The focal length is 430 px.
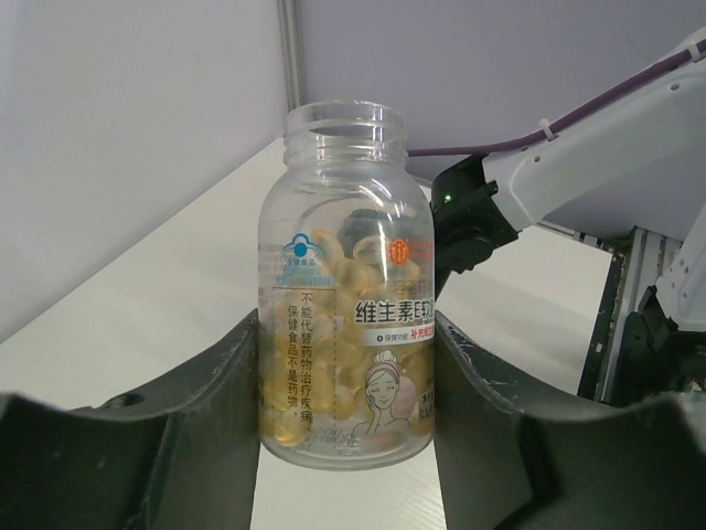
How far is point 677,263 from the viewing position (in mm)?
439

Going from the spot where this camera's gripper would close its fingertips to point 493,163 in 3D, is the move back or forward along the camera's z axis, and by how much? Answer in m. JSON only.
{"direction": "forward", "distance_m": 0.212}

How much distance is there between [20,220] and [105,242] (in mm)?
129

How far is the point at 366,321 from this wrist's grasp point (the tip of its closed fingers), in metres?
0.042

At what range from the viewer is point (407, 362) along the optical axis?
0.111 metres

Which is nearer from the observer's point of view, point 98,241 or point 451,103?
point 98,241

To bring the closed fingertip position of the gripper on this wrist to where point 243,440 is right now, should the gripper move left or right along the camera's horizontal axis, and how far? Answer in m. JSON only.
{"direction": "left", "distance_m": 0.027}

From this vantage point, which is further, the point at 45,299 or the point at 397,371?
the point at 45,299

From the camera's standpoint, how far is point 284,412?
4.34 inches

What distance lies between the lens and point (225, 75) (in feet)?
2.527

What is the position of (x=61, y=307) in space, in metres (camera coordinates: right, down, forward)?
(-0.434, 0.057, 0.627)

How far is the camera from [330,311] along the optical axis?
10.8 centimetres

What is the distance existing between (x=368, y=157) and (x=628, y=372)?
22.99 inches

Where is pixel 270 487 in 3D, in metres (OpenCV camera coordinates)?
(-0.094, 0.240, 0.469)

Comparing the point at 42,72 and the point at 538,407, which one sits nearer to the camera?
the point at 538,407

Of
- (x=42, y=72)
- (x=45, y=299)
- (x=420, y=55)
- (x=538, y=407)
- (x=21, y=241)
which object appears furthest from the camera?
(x=420, y=55)

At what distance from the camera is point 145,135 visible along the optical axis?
2.189 ft

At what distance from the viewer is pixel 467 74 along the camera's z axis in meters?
0.754

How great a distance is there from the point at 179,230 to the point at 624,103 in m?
0.667

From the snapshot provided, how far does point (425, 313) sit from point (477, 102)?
75.4 cm

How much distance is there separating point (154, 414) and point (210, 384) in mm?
21

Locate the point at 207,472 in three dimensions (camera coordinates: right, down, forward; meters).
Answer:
(-0.030, 0.041, 0.087)

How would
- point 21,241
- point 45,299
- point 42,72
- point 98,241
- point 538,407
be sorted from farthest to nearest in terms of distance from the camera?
point 98,241 > point 45,299 > point 21,241 > point 42,72 > point 538,407

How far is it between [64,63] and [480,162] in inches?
20.52

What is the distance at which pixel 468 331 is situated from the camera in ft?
2.011

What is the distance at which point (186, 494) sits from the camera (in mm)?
76

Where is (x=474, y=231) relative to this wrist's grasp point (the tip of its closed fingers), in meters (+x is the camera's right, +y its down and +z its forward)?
(0.101, -0.049, 0.213)
